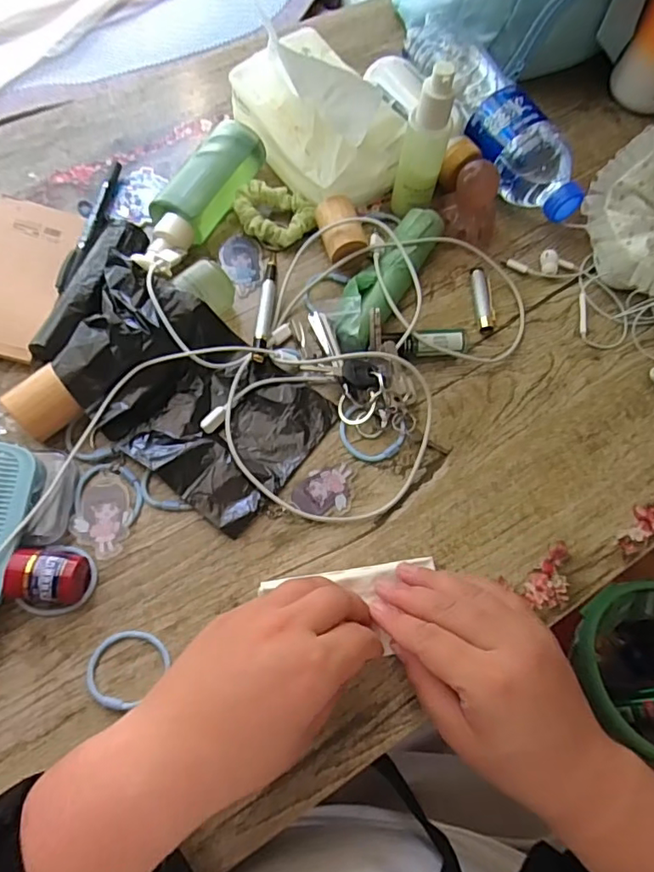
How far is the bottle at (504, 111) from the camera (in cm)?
49.9
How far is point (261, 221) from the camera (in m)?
0.450
